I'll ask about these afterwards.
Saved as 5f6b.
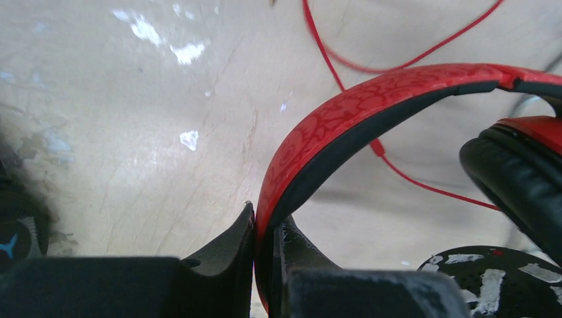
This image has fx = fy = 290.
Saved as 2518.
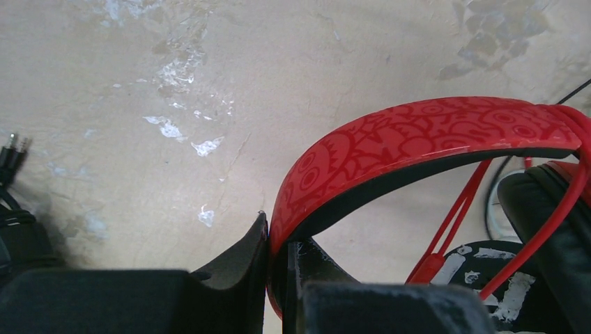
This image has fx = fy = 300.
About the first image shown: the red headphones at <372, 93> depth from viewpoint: 10 centimetres
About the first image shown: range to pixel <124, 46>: 22 centimetres
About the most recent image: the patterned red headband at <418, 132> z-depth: 9 centimetres
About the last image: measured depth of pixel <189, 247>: 30 centimetres
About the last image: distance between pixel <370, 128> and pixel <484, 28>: 27 centimetres
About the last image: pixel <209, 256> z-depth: 31 centimetres
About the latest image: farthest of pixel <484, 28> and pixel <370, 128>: pixel <484, 28>
